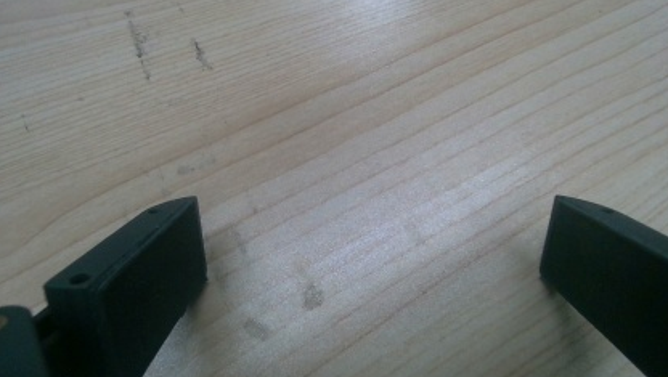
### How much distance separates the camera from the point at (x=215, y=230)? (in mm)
103

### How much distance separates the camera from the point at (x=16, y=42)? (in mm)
137

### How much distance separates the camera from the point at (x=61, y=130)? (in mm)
119

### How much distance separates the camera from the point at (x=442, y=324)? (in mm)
91

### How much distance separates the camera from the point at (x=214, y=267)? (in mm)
99

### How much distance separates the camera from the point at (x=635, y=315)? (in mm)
66

